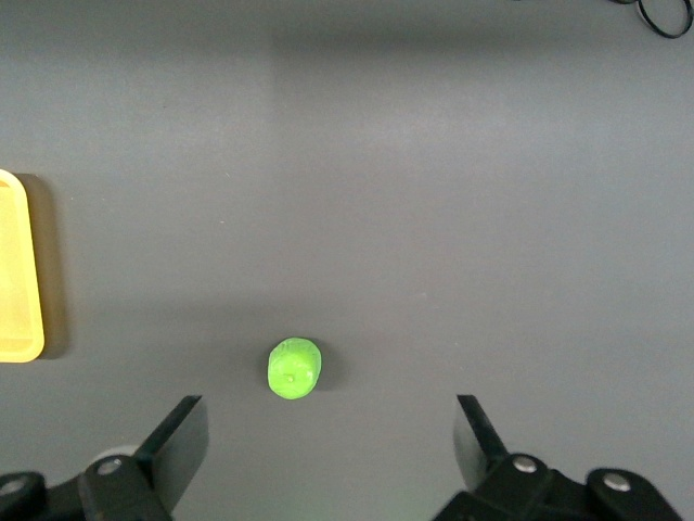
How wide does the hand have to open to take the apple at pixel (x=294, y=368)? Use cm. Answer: 7.3 centimeters
